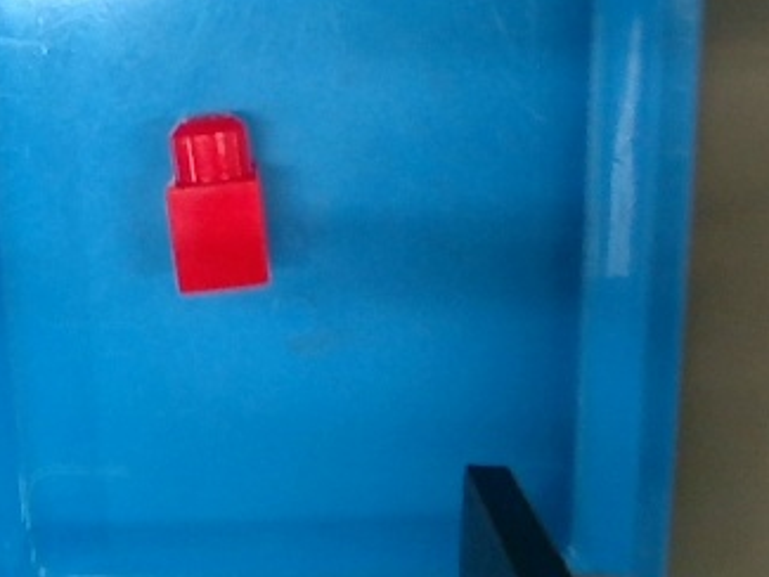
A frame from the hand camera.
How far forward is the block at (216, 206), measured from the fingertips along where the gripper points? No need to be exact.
Around 0.14 m

